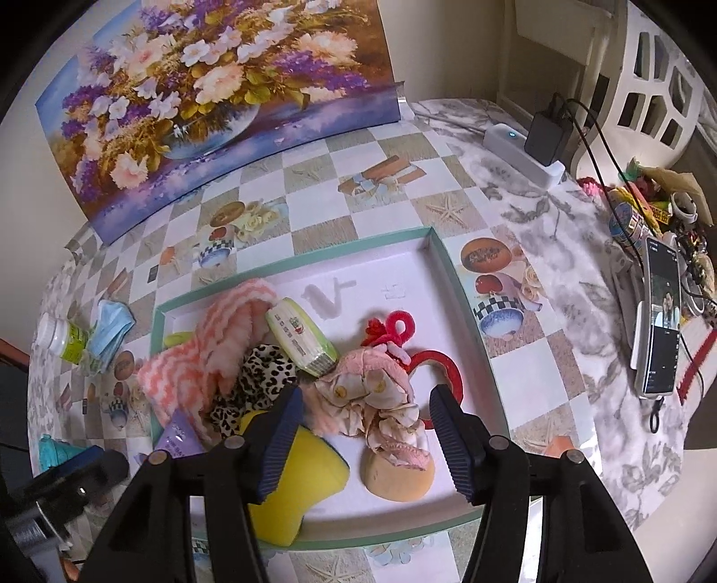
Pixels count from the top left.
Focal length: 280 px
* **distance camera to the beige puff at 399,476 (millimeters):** 167
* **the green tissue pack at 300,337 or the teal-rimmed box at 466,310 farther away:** teal-rimmed box
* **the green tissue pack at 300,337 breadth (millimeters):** 26
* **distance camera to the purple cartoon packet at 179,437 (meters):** 0.162
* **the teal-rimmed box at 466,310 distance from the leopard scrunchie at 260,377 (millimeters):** 160
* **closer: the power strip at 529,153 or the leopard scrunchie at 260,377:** leopard scrunchie
